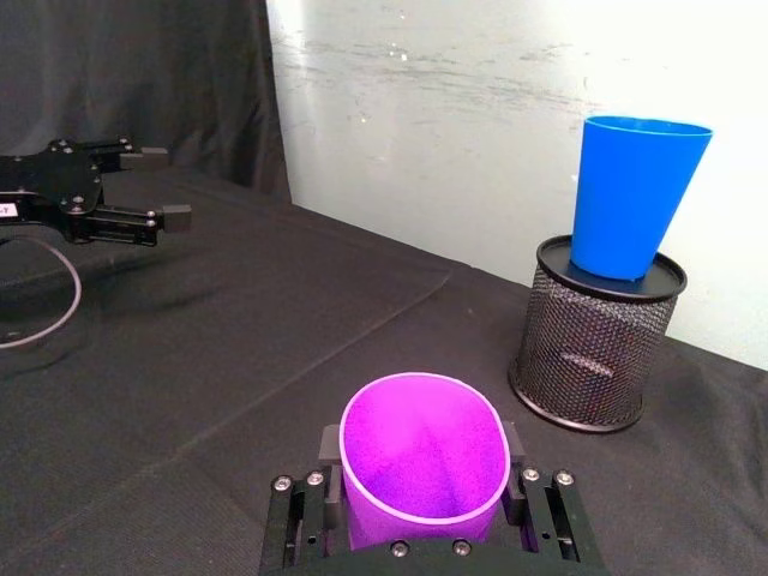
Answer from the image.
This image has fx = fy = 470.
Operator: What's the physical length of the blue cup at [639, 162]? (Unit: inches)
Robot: 3.7 inches
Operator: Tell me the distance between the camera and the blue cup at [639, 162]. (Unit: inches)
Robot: 9.2 inches
